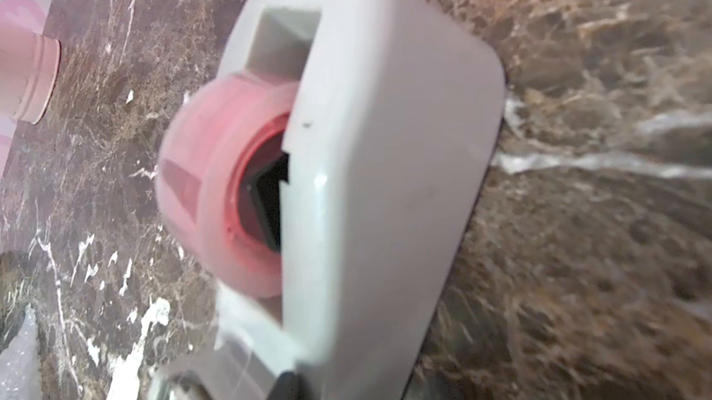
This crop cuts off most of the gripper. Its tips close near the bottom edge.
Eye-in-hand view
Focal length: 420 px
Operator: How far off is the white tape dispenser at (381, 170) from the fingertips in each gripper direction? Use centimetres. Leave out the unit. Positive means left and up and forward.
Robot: -0.3, +5.0, +0.9
